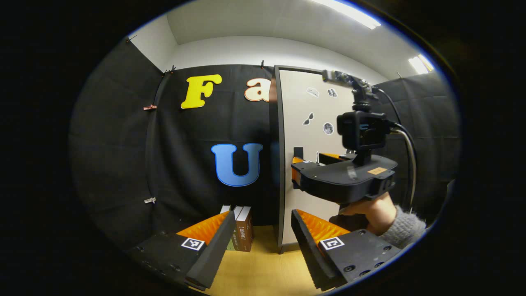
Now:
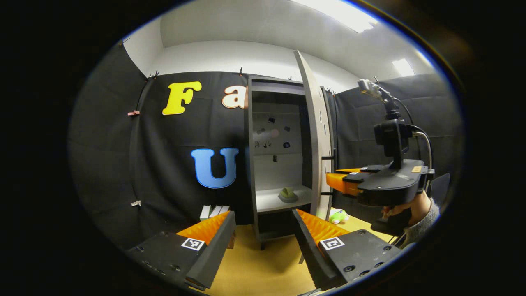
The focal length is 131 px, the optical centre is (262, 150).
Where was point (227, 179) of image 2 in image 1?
[249, 176]
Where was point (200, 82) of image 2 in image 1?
[220, 75]
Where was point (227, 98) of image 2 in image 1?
[249, 91]
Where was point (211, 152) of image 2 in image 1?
[233, 147]
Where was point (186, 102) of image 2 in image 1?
[206, 95]
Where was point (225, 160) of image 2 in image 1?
[248, 157]
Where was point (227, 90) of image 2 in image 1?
[249, 83]
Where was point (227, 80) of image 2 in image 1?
[248, 73]
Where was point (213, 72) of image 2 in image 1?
[233, 66]
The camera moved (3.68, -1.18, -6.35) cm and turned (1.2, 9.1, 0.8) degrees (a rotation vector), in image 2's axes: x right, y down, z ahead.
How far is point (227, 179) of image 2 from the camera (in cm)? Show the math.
In image 1: (249, 176)
Lens distortion: small
With the camera's turn undone = (249, 176) rotated by (-1.2, -9.1, -0.8) degrees = (228, 180)
Disparity in x = 228 - 227 = 1 px, too small to triangulate
Depth ~ 90.2 cm
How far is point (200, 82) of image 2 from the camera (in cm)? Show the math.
In image 1: (220, 75)
Lens distortion: too large to triangulate
Depth ~ 83.2 cm
